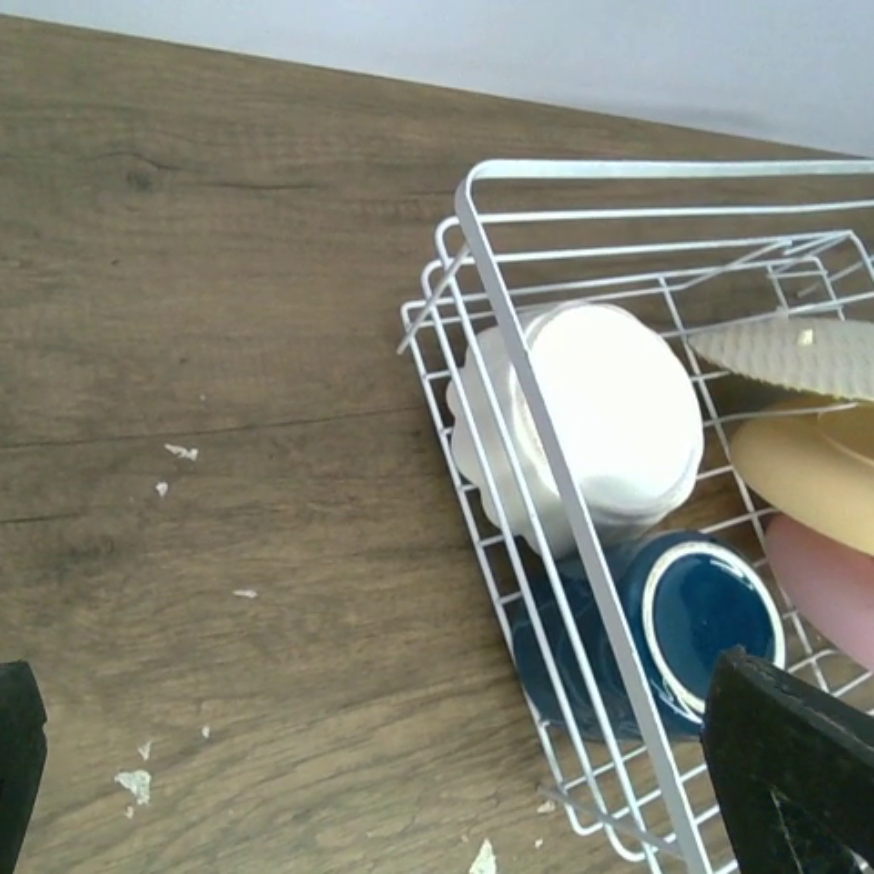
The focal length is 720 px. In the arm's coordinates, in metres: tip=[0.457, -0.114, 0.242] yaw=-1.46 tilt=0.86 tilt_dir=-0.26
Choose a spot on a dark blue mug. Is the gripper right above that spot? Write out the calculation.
Dark blue mug: at (694, 601)
Going straight down, the gripper lands at: (159, 707)
Offset right in the image ~ 0.195 m
Offset up in the image ~ 0.039 m
Image right, in the arm's axes = (cos(yaw), sin(yaw)) = (cos(-1.46), sin(-1.46)) = (0.111, -0.994)
Image up, in the arm's axes = (-sin(yaw), cos(yaw)) = (0.994, 0.111)
Move = offset right * image right + offset up * image up = 0.195 * (0.111, -0.994) + 0.039 * (0.994, 0.111) = (0.060, -0.190) m
New position = tip + move = (0.457, -0.114) + (0.060, -0.190) = (0.517, -0.304) m
Length of the move = sqrt(0.060**2 + (-0.190)**2) = 0.199 m
Lined up (within 0.02 m)? 0.199 >= 0.02, so no
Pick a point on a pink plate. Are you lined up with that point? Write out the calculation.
Pink plate: at (860, 599)
Going straight down, the gripper lands at: (159, 707)
Offset right in the image ~ 0.327 m
Offset up in the image ~ 0.046 m
Image right, in the arm's axes = (cos(yaw), sin(yaw)) = (cos(-1.46), sin(-1.46)) = (0.111, -0.994)
Image up, in the arm's axes = (-sin(yaw), cos(yaw)) = (0.994, 0.111)
Move = offset right * image right + offset up * image up = 0.327 * (0.111, -0.994) + 0.046 * (0.994, 0.111) = (0.082, -0.320) m
New position = tip + move = (0.457, -0.114) + (0.082, -0.320) = (0.539, -0.434) m
Length of the move = sqrt(0.082**2 + (-0.320)**2) = 0.330 m
Lined up (within 0.02 m)? 0.330 >= 0.02, so no
